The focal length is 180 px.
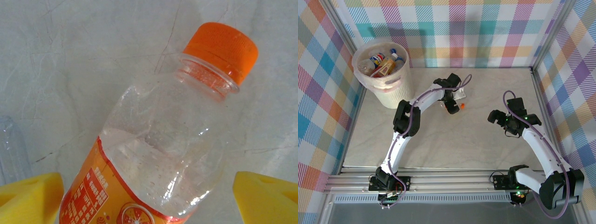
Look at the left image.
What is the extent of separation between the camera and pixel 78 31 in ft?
0.37

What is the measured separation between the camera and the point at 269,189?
6.9 cm

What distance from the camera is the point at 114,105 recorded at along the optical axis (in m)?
0.12

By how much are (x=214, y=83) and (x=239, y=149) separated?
5.7 cm

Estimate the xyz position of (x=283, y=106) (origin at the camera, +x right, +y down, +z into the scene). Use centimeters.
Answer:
(7.7, -0.3, 10.1)

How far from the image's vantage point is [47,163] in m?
0.14

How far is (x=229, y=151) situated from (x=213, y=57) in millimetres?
66

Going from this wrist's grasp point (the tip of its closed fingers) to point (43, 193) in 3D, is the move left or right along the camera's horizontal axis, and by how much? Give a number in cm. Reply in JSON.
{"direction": "left", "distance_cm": 4.5}

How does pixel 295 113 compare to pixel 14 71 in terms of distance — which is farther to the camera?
pixel 14 71

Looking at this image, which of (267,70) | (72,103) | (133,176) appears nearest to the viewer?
(133,176)

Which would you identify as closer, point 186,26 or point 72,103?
point 186,26

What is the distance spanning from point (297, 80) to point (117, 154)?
102mm

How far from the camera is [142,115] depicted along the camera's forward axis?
8.5cm

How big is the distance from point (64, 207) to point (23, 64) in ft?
0.32

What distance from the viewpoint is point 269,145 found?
107 mm

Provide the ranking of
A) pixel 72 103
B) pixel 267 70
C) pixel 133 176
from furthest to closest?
1. pixel 72 103
2. pixel 267 70
3. pixel 133 176

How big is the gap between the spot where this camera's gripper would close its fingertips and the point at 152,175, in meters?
0.03

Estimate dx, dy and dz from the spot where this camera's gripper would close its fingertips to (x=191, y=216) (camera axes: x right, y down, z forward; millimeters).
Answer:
(30, 37, 33)

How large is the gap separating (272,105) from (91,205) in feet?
0.35

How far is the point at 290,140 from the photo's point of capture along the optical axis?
0.10 m

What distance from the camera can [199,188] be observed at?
7.3 cm

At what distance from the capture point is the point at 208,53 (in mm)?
72

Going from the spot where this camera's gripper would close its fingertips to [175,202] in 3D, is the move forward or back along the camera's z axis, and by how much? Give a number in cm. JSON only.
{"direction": "back", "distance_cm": 2.5}

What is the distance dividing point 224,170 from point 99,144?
80 millimetres

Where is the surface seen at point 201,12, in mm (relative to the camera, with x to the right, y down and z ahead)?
(30, -54, 99)

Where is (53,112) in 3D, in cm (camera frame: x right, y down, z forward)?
(-6.5, 0.0, 12.7)

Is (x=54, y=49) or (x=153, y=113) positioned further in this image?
(x=54, y=49)
